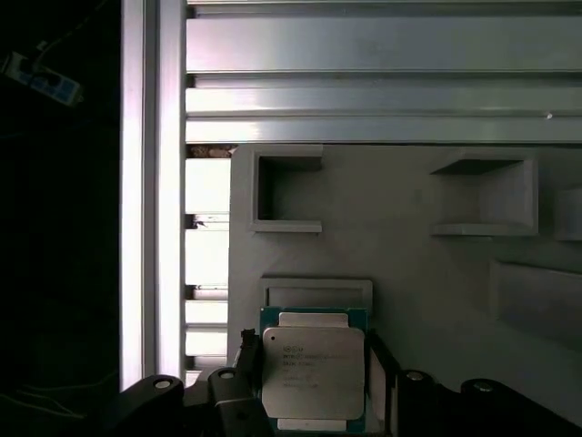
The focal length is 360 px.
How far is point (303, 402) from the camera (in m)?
0.148
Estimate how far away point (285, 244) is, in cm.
19.5
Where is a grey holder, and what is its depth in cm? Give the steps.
Pixel: (502, 179)
Edge pixels: (484, 152), (484, 235)
Size in pixels = 235 - 152 = 83 px
True size ~ 3.6 cm
Depth = focal length * true size / size in pixels = 360 * 3.6 / 83 = 15.6 cm
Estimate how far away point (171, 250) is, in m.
0.204
